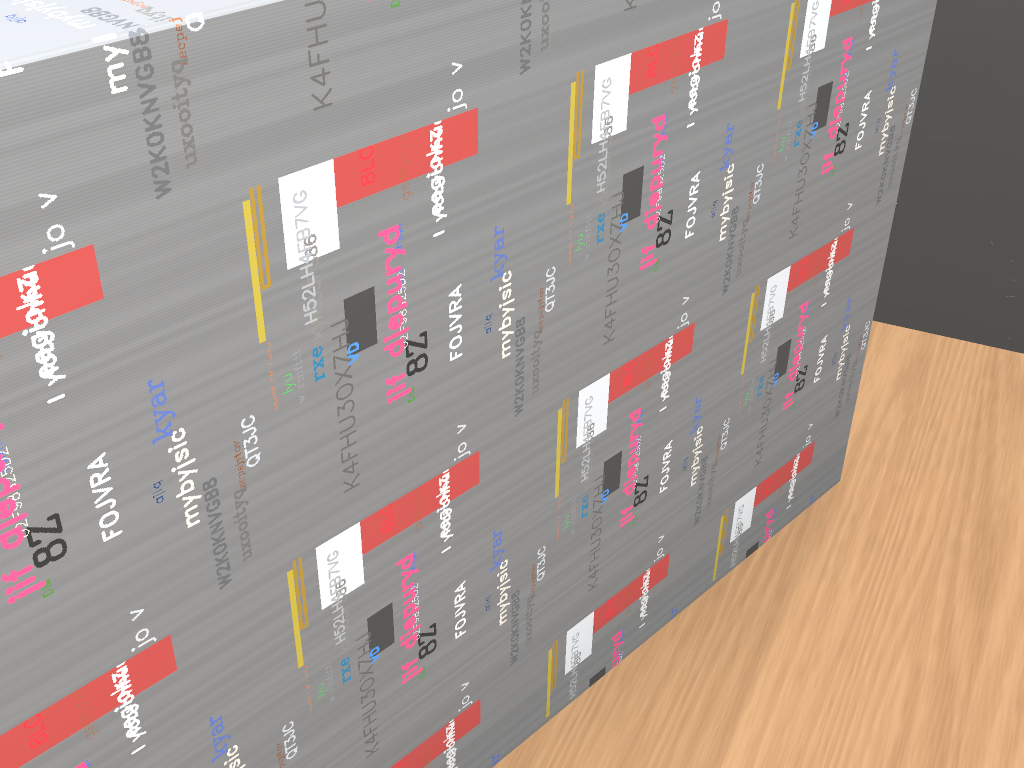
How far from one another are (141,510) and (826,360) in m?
0.213

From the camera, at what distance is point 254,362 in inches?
7.15

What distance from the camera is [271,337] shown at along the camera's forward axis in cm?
18.2

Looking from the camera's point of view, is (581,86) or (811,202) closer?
(581,86)

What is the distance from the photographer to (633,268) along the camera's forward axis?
0.809ft

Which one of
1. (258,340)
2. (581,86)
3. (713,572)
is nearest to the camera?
(258,340)

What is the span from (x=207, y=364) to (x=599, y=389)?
0.333 feet

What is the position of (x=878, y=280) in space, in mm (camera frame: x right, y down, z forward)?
(102, -29, 340)

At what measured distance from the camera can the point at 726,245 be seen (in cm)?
27.0

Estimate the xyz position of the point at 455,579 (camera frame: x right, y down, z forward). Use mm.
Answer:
(-11, 39, 244)

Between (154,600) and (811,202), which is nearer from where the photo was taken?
(154,600)

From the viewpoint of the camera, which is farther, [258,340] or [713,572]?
[713,572]

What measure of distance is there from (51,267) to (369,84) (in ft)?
0.174

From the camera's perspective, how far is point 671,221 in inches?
9.84

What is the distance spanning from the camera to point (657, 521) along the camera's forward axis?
11.78 inches

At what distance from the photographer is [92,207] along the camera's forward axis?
15.2 centimetres

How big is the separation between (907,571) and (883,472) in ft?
0.152

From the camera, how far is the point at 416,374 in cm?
21.0

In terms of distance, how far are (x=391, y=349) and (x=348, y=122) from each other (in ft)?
0.137

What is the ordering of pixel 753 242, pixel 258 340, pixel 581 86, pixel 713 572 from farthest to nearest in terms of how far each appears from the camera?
pixel 713 572
pixel 753 242
pixel 581 86
pixel 258 340

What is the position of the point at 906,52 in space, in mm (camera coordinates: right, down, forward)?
(96, -81, 297)

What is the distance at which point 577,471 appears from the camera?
0.859ft

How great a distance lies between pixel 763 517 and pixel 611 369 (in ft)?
0.367
